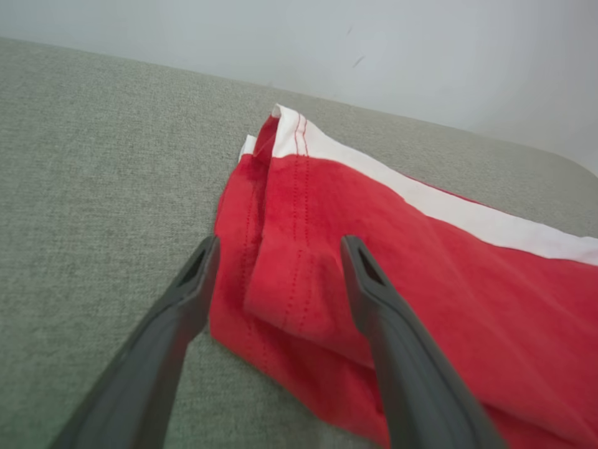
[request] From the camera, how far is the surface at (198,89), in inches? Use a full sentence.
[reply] The camera sees the surface at (198,89) at a depth of 8.8 in.
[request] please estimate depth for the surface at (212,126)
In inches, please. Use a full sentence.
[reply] Looking through the camera, the surface at (212,126) is about 7.6 in away.
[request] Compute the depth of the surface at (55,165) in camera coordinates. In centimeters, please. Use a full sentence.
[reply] In camera coordinates, the surface at (55,165) has a depth of 12.4 cm.
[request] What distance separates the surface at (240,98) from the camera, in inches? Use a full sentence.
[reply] The camera sees the surface at (240,98) at a depth of 9.2 in.
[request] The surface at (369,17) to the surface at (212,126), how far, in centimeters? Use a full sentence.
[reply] The actual distance between the surface at (369,17) and the surface at (212,126) is close to 33.6 cm.
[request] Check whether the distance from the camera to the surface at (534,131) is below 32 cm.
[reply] nope
